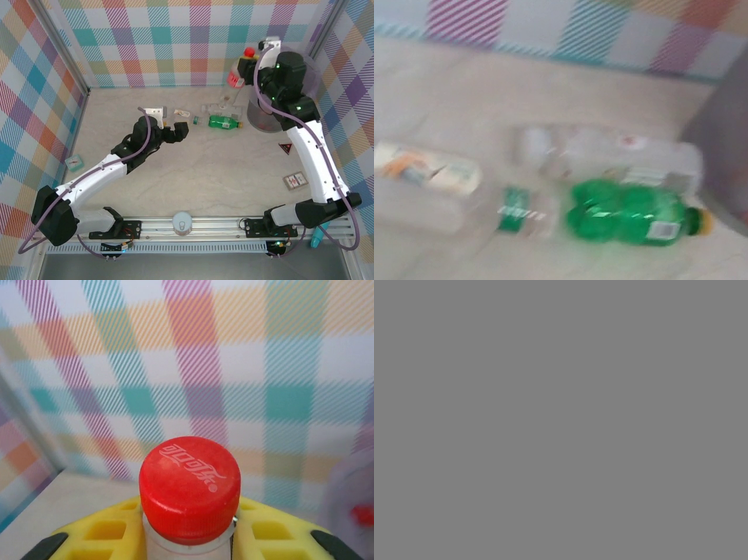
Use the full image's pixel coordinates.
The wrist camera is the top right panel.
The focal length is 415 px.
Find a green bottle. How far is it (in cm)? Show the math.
Position in the image: (628, 212)
Edge pixels: (630, 243), (638, 186)
Span in pixels = √((638 − 630)² + (243 − 186)²) = 58 px
Actual span ≈ 5.6 cm
Depth = focal length × actual span ÷ span in pixels = 415 × 5.6 ÷ 58 = 40.1 cm
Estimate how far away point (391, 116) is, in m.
0.39
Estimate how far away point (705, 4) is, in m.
0.62
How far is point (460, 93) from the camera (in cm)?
45.2
